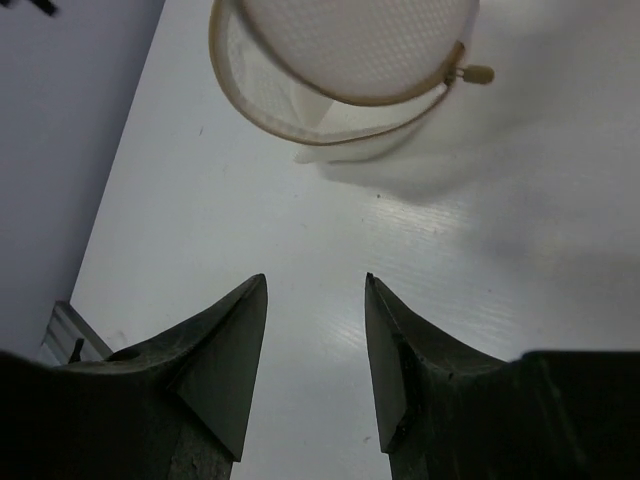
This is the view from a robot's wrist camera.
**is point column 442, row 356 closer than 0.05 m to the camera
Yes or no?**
No

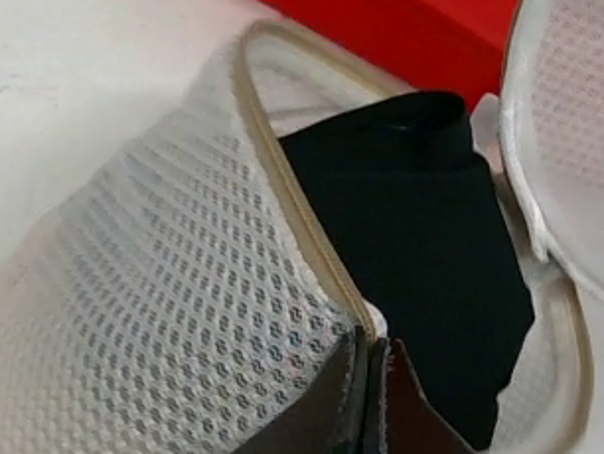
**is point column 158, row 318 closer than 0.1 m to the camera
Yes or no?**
No

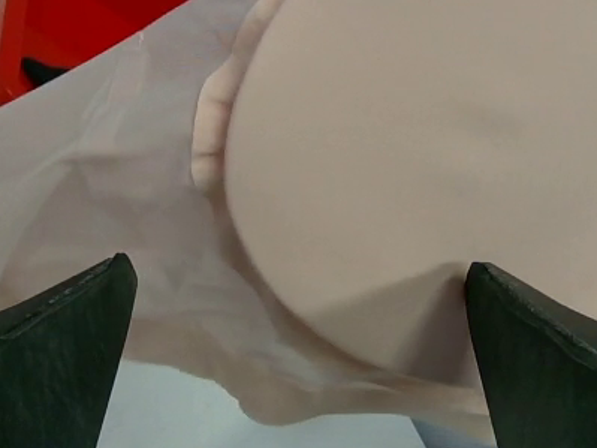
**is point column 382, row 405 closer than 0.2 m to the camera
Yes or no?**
Yes

